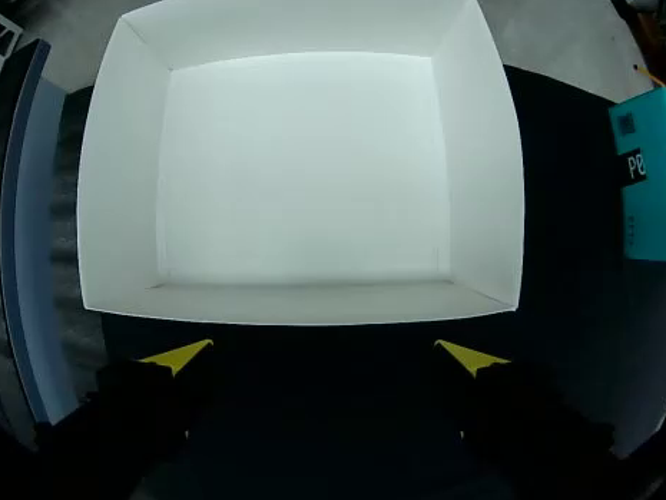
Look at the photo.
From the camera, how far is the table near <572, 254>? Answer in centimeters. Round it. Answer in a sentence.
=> The camera sees the table near <572, 254> at a depth of 36cm.
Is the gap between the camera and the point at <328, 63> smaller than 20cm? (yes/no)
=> no
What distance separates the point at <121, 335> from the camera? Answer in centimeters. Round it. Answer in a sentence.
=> The point at <121, 335> sits 35cm from the camera.
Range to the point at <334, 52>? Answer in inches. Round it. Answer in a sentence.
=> The distance between the lens and the point at <334, 52> is 13in.
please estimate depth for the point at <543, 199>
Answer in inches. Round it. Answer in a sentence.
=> The distance between the lens and the point at <543, 199> is 14in.
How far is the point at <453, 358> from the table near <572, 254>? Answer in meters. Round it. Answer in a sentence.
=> Measured point to point, the point at <453, 358> and the table near <572, 254> are 0.42m apart.
